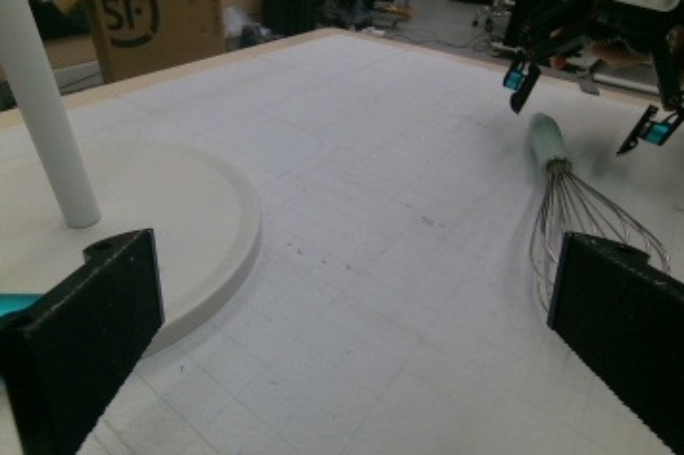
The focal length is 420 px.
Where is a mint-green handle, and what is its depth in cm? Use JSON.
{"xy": [546, 143], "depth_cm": 34.5}
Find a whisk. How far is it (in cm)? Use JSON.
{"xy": [577, 210], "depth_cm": 30.4}
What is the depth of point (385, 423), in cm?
16.9
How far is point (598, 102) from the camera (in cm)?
49.8
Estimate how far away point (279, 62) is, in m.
0.548
